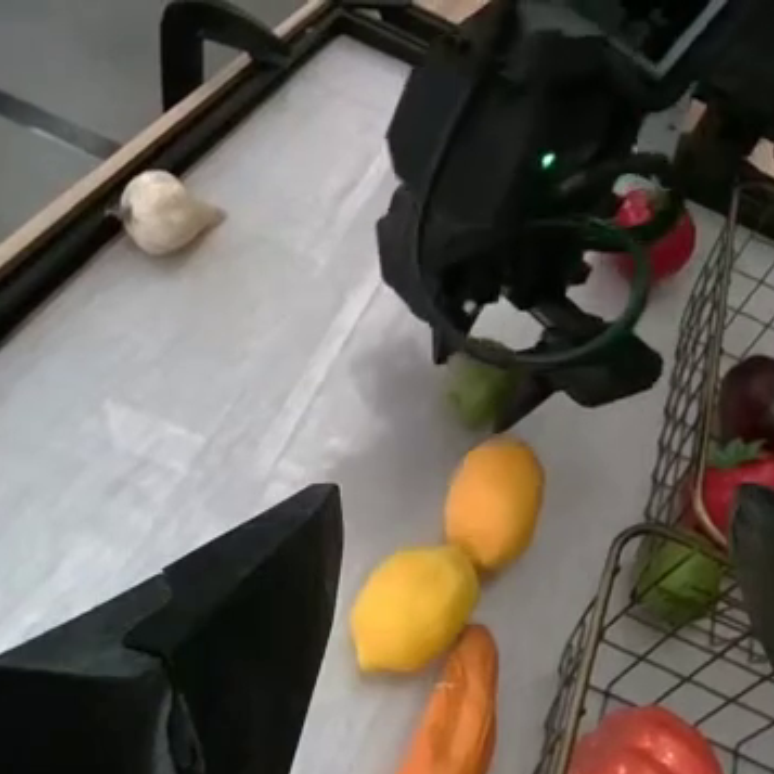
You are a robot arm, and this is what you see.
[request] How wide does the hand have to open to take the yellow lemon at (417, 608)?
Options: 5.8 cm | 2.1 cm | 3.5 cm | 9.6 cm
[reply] 5.8 cm
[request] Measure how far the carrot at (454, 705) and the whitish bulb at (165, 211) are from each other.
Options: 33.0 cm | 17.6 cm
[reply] 33.0 cm
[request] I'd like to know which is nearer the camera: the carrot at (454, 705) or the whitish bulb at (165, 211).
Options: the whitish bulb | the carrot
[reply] the carrot
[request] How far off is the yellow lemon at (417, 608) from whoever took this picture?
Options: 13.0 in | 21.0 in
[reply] 13.0 in
